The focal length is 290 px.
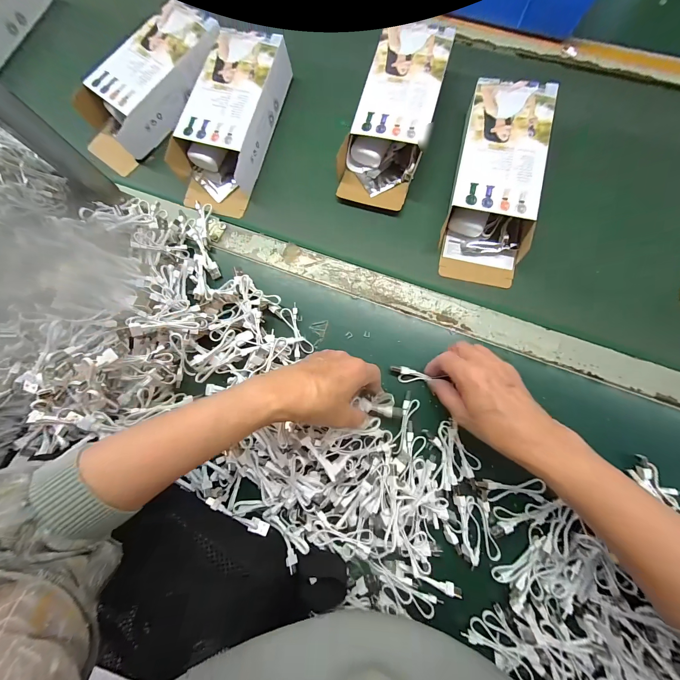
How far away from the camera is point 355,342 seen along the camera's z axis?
0.361 metres

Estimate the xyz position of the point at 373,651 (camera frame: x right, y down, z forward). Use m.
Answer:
(0.027, 0.253, 0.234)

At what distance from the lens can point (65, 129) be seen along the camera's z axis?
0.624 metres

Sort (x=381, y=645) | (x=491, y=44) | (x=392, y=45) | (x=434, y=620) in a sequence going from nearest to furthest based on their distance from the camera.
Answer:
1. (x=381, y=645)
2. (x=434, y=620)
3. (x=392, y=45)
4. (x=491, y=44)

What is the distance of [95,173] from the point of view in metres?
0.384

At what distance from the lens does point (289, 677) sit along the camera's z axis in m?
0.206

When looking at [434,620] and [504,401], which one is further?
[434,620]

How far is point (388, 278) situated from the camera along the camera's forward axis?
0.381 meters

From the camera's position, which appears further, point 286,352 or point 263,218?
point 263,218

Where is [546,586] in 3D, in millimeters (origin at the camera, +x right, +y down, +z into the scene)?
(209, 249, 290)

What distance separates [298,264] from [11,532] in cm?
33.9

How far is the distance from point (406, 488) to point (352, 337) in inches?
6.96

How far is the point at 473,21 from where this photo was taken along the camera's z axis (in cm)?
43.9

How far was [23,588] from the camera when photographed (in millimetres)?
164

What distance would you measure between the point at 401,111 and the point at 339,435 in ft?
1.338

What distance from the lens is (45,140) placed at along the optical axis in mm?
322

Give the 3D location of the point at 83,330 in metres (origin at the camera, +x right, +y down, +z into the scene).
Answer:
(-0.273, -0.010, 0.306)

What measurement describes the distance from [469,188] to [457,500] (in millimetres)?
358

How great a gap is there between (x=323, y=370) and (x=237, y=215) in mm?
296

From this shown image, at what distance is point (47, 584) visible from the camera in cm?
17.2

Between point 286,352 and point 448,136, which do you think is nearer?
point 286,352

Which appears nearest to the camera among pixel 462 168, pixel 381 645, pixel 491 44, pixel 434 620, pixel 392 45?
pixel 381 645

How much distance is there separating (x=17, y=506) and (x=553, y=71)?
75.6 cm
